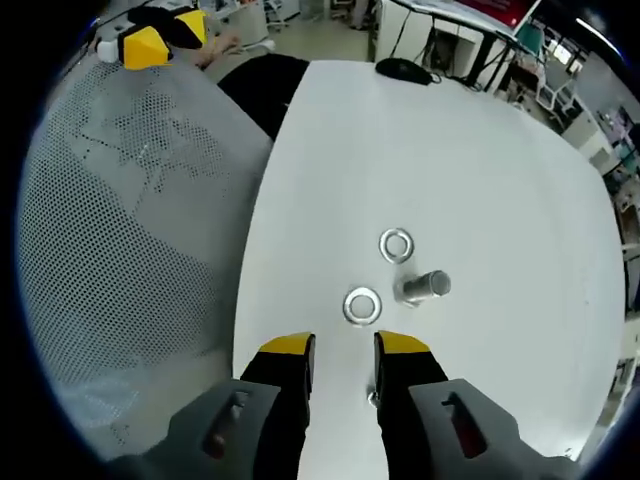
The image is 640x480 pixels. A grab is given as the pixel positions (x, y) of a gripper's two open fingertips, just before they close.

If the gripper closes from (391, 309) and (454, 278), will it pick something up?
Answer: Yes

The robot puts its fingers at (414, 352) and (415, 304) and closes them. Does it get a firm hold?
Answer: No

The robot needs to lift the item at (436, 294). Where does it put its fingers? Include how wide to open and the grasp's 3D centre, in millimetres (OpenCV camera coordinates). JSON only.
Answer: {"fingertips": [[419, 263], [428, 312]], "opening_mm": 41, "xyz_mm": [72, 38, 156]}

